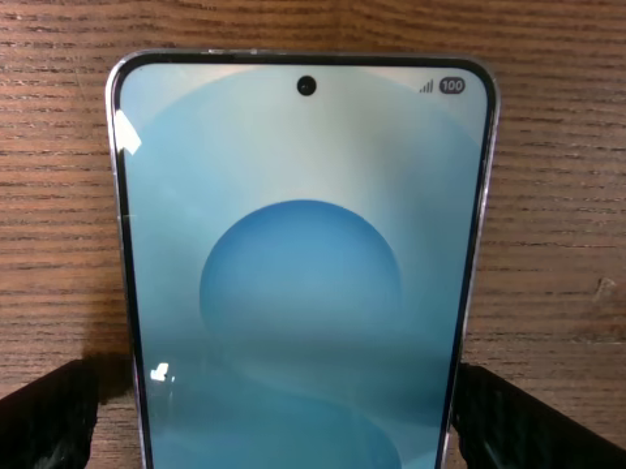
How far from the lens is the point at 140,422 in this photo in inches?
3.59

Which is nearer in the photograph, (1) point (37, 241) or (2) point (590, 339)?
(1) point (37, 241)

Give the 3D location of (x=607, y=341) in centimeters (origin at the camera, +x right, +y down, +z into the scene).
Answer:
(7.1, 2.6, 10.8)

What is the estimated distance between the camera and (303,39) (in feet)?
0.26

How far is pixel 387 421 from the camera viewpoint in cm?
9.6

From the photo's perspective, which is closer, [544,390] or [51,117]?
[51,117]

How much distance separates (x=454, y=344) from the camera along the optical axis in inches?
3.75

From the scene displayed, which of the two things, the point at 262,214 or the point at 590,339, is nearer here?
the point at 262,214

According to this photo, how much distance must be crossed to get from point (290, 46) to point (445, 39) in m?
0.03

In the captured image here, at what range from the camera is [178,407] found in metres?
0.09

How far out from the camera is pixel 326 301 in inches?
3.40

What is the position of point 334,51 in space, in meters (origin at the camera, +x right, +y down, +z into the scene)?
(0.004, -0.035, 0.081)

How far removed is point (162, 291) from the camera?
8.2 centimetres

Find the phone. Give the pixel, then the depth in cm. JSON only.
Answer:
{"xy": [300, 261], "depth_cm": 8.4}

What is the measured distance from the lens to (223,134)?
3.01 inches

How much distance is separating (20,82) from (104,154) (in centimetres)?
2.0

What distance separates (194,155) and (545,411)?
75 millimetres

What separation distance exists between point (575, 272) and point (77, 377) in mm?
112
